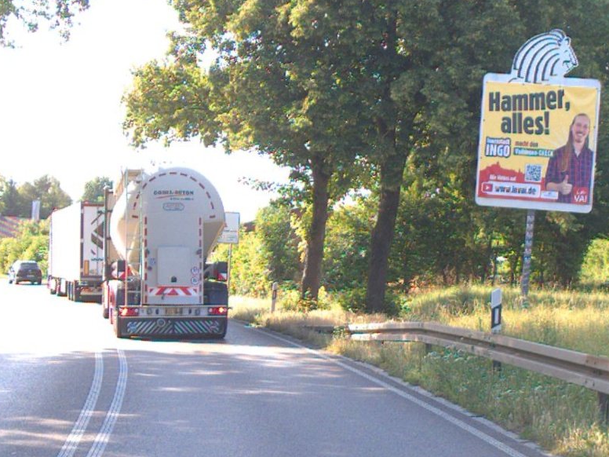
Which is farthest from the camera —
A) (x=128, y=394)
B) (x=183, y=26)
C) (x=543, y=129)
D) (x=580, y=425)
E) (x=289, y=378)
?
(x=183, y=26)

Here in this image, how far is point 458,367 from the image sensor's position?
17154 millimetres

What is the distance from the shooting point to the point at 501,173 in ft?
91.1

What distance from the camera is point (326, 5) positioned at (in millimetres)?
30846

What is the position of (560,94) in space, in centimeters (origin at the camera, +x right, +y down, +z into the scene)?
(555, -276, 2763)

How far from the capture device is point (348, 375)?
19.3 metres

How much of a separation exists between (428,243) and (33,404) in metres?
35.3

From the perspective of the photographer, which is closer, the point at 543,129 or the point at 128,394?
the point at 128,394

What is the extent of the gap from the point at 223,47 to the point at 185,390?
1636 cm

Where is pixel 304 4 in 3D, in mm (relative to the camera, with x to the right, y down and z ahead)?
(-19, -4877, 29144)

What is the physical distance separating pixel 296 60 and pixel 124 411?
58.9 feet

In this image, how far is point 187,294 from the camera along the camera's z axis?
2788cm

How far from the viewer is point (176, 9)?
110 feet

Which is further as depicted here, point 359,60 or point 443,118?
point 359,60

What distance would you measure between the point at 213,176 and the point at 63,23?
463cm

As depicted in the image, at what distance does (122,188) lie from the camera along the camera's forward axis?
30.8 meters

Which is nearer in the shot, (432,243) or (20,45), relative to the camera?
(20,45)

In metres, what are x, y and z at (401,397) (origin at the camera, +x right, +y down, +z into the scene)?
(1.22, 2.03, 15.93)

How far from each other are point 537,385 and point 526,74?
47.1 feet

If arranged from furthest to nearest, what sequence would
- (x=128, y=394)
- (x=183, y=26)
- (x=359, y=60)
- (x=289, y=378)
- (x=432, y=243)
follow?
(x=432, y=243)
(x=183, y=26)
(x=359, y=60)
(x=289, y=378)
(x=128, y=394)

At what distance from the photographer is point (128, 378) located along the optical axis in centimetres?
1845

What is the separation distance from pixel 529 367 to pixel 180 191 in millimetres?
15188

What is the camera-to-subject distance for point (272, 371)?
65.9 feet
